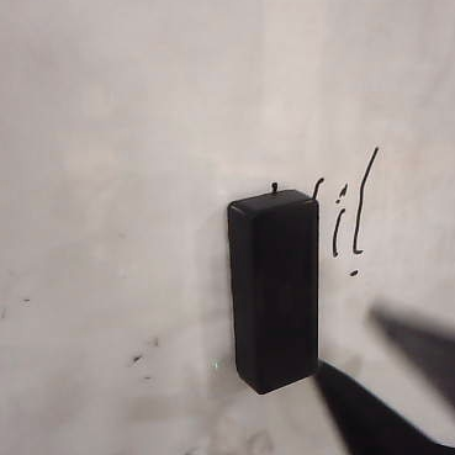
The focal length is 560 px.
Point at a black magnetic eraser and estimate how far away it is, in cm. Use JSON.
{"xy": [273, 227], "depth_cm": 31.4}
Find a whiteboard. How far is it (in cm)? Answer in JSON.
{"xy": [64, 120], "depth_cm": 26.8}
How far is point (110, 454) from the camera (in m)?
0.347
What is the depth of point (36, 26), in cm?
24.9
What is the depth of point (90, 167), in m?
0.281
